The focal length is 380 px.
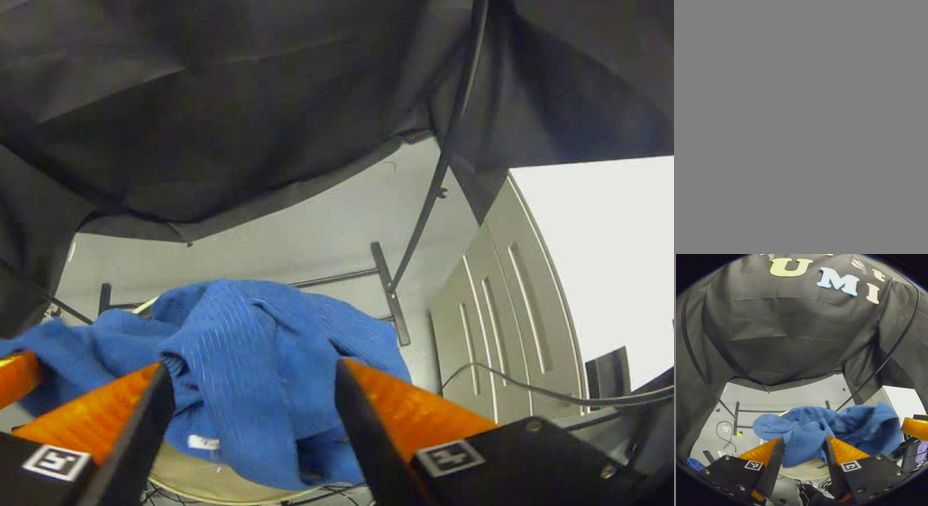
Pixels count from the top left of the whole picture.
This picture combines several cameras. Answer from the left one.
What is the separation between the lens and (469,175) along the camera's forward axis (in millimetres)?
1163

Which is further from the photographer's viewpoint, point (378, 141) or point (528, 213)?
point (378, 141)

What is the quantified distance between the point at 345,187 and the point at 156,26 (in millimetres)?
890

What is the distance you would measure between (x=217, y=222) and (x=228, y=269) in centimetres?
19.2

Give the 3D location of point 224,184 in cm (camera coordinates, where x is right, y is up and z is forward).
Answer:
(-34.5, 23.5, 107.6)

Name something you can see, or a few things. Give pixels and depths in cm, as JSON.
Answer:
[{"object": "black cloth wall", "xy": [204, 45], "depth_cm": 66.8}]

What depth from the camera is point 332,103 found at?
0.983 meters

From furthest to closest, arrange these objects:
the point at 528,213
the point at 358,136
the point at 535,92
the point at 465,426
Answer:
1. the point at 358,136
2. the point at 535,92
3. the point at 528,213
4. the point at 465,426

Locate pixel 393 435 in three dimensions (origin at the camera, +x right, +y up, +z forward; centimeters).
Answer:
(2.0, -6.1, 9.6)

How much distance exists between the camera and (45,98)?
1.934 ft

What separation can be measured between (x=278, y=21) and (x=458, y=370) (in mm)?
963

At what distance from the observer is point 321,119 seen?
3.364ft

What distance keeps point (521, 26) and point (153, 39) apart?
0.934 m

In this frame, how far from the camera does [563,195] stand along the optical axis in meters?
0.469

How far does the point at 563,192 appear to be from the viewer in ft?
1.547

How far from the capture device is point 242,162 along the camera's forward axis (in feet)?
3.390

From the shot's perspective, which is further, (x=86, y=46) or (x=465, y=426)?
(x=86, y=46)

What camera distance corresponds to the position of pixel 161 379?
0.126 meters
